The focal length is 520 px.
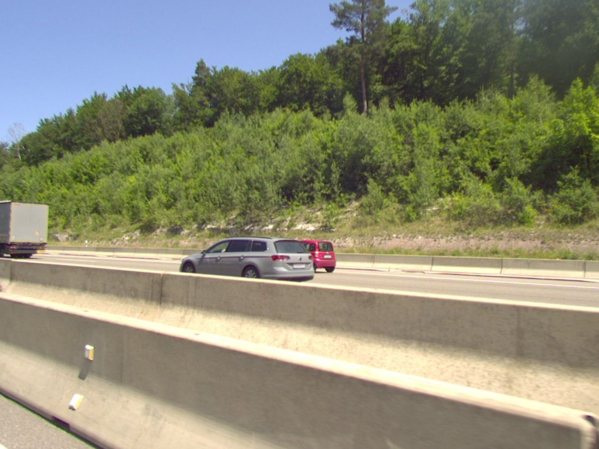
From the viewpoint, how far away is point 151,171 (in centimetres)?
7087

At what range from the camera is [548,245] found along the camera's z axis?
1083 inches

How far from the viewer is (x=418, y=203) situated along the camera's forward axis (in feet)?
116

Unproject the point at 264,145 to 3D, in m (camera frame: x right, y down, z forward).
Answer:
(-3.63, -8.04, 54.78)

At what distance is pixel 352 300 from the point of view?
12.8 metres

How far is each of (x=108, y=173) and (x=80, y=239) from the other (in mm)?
15249

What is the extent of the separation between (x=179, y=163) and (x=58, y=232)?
2675 cm

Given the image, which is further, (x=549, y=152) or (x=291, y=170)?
(x=291, y=170)

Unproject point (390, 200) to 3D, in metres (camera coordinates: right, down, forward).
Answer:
(6.99, -1.77, 39.88)

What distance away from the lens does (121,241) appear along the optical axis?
57.4 metres

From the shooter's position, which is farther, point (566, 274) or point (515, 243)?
point (515, 243)

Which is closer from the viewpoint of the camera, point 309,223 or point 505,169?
point 505,169

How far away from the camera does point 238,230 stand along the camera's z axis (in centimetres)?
4701

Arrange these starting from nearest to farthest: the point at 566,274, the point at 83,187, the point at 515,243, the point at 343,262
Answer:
1. the point at 343,262
2. the point at 566,274
3. the point at 515,243
4. the point at 83,187

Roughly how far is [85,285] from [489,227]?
26796mm

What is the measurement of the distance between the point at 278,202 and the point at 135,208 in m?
22.4

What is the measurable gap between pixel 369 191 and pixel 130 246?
1139 inches

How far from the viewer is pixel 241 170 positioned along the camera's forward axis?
169 feet

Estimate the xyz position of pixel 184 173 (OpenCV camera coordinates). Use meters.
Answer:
(-13.18, -5.68, 59.98)

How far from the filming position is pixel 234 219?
49.2 m

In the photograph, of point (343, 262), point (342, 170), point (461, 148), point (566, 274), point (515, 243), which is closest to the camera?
point (343, 262)

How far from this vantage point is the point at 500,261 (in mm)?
24342

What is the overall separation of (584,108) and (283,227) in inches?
907
